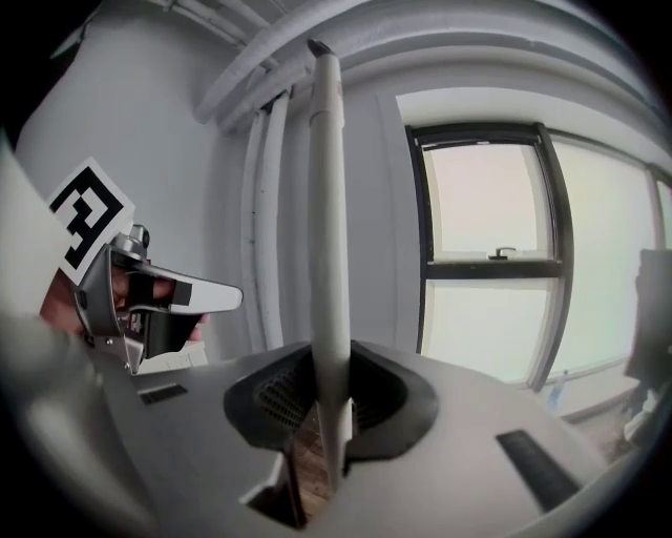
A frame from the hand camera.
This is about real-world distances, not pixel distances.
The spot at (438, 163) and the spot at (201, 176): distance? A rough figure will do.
about 147cm
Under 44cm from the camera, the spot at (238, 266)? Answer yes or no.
no
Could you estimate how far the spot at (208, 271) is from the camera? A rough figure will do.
about 84cm
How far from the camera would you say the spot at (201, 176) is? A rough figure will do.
about 75cm
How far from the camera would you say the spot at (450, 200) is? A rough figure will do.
about 75cm
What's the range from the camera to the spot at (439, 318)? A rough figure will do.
about 82cm
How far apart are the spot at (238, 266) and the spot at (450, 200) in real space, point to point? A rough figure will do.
about 143cm
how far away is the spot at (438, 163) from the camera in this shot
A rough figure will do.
about 74cm
